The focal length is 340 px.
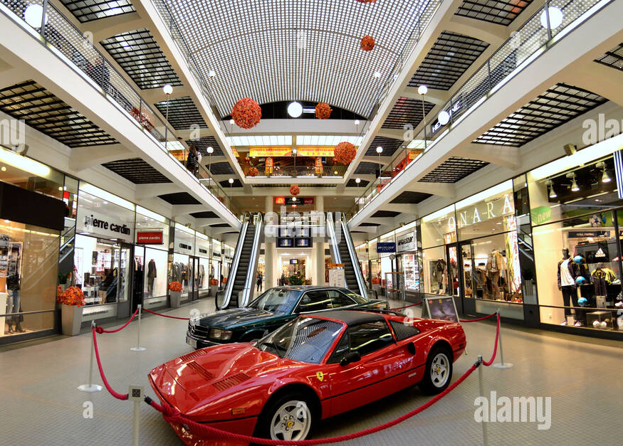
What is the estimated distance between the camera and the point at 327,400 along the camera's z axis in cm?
305

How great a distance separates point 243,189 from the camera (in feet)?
90.4

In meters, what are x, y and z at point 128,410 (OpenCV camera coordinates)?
(-2.22, 2.29, 3.81)

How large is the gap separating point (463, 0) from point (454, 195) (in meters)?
8.03

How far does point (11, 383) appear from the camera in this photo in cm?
470

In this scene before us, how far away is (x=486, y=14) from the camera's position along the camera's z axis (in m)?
9.64

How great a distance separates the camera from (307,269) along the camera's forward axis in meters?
27.3

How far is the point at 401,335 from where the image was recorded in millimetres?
4046

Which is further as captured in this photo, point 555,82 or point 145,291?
point 145,291

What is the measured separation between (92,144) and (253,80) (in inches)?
463

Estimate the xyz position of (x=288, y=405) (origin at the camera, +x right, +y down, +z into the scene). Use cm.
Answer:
(-20, 164, 284)

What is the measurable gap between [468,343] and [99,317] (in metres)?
11.7

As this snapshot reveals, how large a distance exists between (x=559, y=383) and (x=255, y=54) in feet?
58.1

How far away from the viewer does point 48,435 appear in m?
3.08

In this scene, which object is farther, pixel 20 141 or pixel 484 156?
pixel 484 156

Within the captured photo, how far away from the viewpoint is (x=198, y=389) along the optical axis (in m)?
2.83

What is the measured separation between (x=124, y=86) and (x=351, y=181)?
68.4 ft

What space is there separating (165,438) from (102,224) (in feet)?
34.6

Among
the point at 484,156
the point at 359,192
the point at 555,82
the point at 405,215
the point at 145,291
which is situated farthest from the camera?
the point at 359,192

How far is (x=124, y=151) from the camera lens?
32.7 ft

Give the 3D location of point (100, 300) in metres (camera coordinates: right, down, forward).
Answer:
(-7.39, 2.78, 11.42)

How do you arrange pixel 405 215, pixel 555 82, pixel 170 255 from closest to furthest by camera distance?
pixel 555 82, pixel 170 255, pixel 405 215

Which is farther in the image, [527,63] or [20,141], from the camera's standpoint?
[20,141]
